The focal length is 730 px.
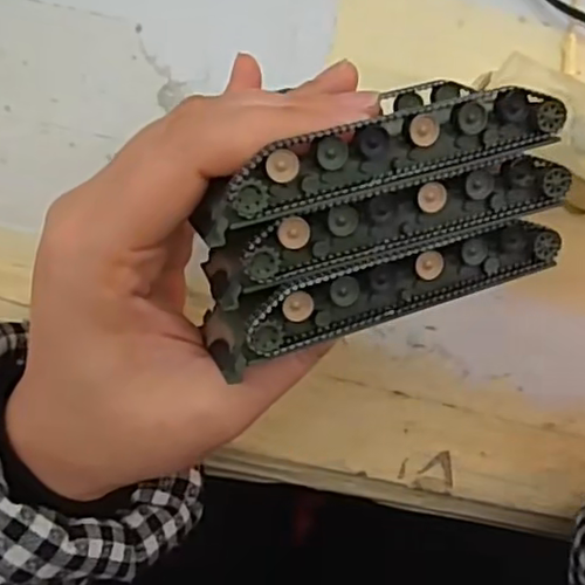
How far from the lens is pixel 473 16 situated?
29.8 cm

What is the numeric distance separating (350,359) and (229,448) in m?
0.056

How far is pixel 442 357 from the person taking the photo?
28.5 centimetres

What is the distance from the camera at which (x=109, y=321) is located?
187 mm

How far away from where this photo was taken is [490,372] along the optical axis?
285 millimetres

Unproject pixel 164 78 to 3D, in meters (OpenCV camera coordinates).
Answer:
(-0.048, -0.081, 0.285)

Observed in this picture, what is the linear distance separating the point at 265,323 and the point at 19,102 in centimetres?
15.9

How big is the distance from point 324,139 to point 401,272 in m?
0.040

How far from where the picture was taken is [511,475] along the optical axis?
28.1 cm

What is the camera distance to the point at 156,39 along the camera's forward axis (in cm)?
28.7

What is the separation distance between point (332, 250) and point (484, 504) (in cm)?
14.5

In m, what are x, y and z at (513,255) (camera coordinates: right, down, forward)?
(0.061, -0.010, 0.200)

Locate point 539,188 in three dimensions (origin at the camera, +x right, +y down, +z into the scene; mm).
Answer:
(67, -28, 195)

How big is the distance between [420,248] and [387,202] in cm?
1.5

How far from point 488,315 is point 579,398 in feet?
0.158

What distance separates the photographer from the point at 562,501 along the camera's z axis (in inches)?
10.98

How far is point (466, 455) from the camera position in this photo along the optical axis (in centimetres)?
28.0

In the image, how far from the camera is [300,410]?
27.6 centimetres
